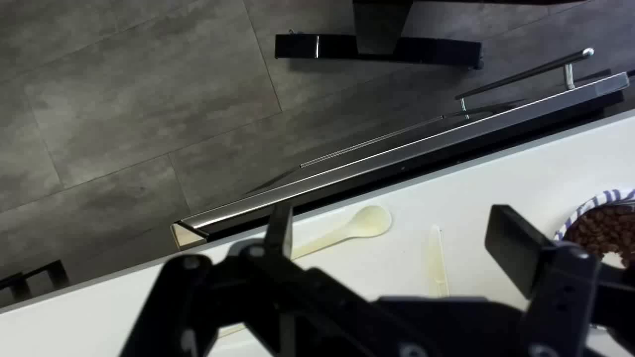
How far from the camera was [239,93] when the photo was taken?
4.251 ft

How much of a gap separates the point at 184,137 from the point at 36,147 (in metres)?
0.61

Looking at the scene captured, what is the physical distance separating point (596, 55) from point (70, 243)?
1.99 meters

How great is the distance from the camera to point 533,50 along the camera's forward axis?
115.3 centimetres

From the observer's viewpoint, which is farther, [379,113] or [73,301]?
[379,113]

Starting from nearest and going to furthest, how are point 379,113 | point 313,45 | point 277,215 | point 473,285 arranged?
point 277,215
point 473,285
point 313,45
point 379,113

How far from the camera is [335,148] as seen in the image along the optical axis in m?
1.29

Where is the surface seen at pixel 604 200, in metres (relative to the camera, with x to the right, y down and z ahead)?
(0.288, 0.021, 0.369)

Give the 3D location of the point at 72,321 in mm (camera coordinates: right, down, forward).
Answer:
(-335, 191, 492)

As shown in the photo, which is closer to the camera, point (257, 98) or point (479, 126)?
point (479, 126)

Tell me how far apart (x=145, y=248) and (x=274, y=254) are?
149.3 centimetres

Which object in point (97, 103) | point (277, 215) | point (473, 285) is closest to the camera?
point (277, 215)

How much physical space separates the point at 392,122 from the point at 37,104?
1341mm

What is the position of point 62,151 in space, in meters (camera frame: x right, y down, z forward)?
(-0.998, -0.110, 1.409)

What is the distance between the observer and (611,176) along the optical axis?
1.286ft

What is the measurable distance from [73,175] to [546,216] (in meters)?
1.58

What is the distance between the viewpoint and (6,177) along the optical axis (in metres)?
1.45

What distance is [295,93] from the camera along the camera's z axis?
4.176 feet

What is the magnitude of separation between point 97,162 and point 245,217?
3.881ft

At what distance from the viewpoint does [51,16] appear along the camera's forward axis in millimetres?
1338

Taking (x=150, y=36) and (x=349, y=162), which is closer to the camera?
(x=349, y=162)

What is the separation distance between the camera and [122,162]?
1385 mm

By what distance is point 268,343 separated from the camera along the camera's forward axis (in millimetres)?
107
